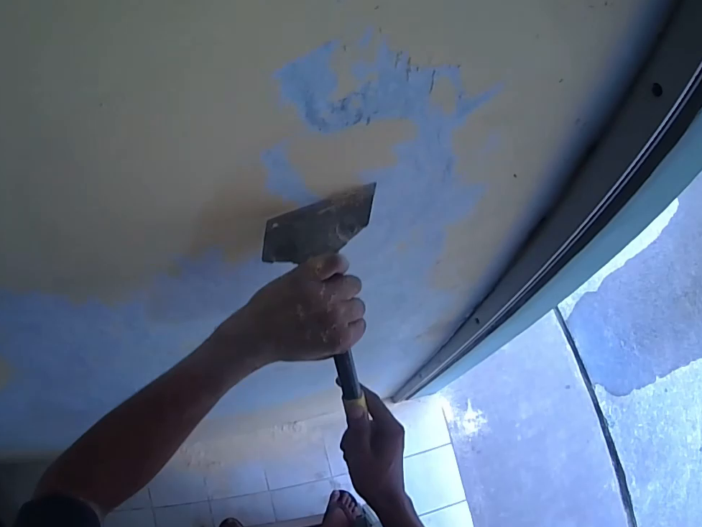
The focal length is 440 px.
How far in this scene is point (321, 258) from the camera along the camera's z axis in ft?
1.205

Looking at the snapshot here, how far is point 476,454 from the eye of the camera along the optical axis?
7.105 feet

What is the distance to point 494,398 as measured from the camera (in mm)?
2317

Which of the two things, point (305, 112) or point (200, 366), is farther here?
point (200, 366)

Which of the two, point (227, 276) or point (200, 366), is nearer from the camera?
point (200, 366)

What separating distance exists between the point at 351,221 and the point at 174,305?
0.234 m

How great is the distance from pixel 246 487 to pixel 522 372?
1.647 m

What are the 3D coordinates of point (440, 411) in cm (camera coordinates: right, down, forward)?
(47.4, 74.3, 214.9)

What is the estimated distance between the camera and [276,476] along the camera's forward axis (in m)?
2.003

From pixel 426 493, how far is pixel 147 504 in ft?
4.682

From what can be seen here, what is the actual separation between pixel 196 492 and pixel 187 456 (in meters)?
0.200

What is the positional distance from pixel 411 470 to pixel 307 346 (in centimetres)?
187.8

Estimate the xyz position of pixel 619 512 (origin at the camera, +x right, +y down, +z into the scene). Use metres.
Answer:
(1.747, 1.472, 2.042)

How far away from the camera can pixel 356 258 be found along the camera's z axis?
51.5 centimetres

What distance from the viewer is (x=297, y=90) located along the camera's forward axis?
0.253 m

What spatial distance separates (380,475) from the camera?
42.8 centimetres

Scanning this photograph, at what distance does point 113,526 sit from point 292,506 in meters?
0.950

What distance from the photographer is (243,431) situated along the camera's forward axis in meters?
2.081

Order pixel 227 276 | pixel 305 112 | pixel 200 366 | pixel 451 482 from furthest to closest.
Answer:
1. pixel 451 482
2. pixel 227 276
3. pixel 200 366
4. pixel 305 112

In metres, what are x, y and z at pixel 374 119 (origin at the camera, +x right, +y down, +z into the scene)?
(0.019, -0.101, 0.301)

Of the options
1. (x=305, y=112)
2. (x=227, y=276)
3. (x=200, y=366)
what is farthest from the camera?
(x=227, y=276)

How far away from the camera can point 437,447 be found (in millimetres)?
2042
